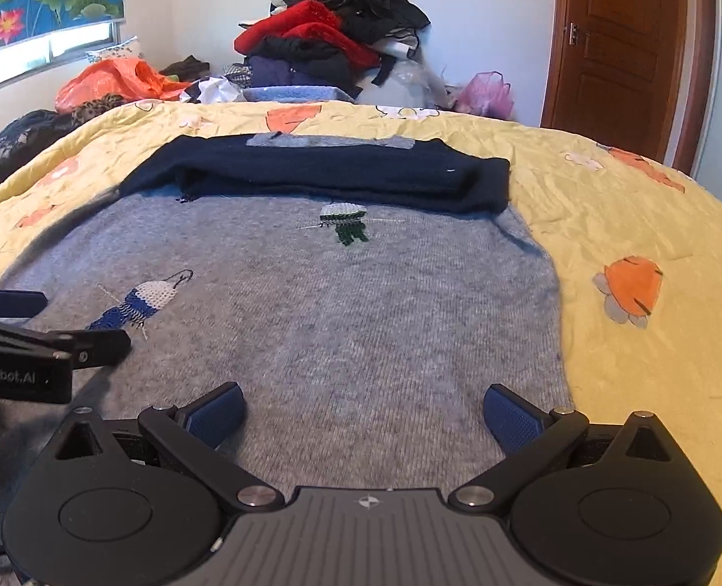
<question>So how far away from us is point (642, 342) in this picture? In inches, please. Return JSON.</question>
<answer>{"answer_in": 6.4}</answer>
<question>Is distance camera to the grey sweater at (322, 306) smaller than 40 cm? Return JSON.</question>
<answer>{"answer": true}</answer>
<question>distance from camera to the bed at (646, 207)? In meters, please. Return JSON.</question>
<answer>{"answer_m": 0.316}</answer>
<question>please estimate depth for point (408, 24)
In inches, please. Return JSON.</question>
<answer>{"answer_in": 64.5}</answer>
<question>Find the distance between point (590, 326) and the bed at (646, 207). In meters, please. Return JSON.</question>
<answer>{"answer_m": 0.266}</answer>
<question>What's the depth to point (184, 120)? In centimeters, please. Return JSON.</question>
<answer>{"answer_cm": 56.6}</answer>
